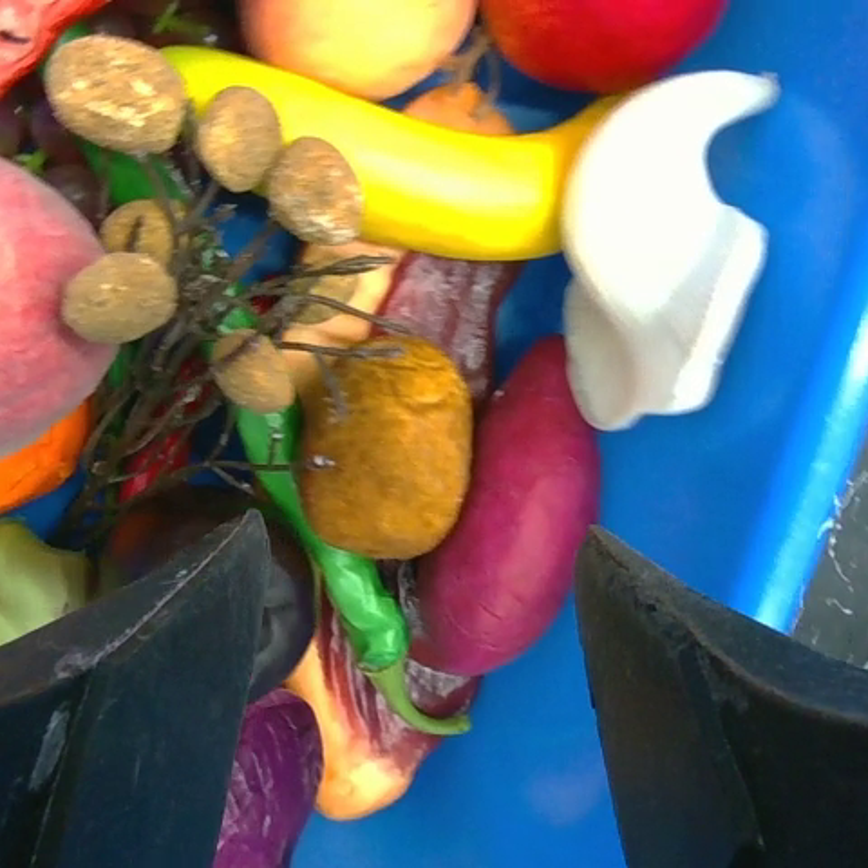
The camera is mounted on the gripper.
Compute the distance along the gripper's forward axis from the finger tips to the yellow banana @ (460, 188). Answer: 10.2 cm
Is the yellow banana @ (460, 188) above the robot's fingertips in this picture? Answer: yep
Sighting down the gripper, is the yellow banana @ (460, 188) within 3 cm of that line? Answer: yep
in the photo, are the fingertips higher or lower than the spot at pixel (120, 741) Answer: higher
